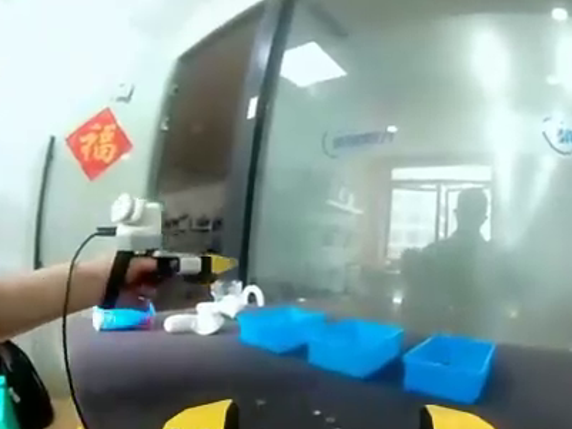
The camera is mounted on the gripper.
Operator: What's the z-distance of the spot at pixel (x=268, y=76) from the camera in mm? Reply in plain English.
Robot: In camera coordinates, the spot at pixel (x=268, y=76) has a depth of 1165 millimetres.
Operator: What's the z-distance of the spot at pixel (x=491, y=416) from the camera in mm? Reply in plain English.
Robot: In camera coordinates, the spot at pixel (x=491, y=416) has a depth of 234 millimetres.
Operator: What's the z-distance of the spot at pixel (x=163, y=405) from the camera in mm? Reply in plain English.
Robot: In camera coordinates, the spot at pixel (x=163, y=405) has a depth of 283 millimetres.
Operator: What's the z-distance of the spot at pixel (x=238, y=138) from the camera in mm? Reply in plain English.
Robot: In camera coordinates, the spot at pixel (x=238, y=138) has a depth of 1162 millimetres.
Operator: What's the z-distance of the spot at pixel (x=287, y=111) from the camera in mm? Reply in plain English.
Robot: In camera coordinates, the spot at pixel (x=287, y=111) has a depth of 1087 millimetres.
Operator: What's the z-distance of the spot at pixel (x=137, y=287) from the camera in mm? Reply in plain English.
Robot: In camera coordinates, the spot at pixel (x=137, y=287) has a depth of 360 millimetres.
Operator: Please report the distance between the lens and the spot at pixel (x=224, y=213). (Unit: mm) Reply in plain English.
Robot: From the lens, the spot at pixel (x=224, y=213) is about 1142 millimetres away.
